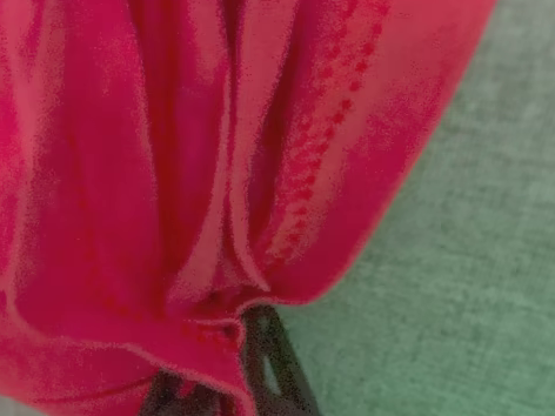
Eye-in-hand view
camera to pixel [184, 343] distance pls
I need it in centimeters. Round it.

8 centimetres

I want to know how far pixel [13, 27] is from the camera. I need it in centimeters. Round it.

7 centimetres

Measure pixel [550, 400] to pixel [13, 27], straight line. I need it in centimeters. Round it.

9 centimetres

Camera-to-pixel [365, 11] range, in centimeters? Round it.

7 centimetres

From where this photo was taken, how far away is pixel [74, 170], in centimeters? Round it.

8 centimetres

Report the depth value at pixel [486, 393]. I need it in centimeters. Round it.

9 centimetres

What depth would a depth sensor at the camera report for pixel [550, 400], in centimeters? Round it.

9 centimetres

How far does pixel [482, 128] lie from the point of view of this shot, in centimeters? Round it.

8 centimetres

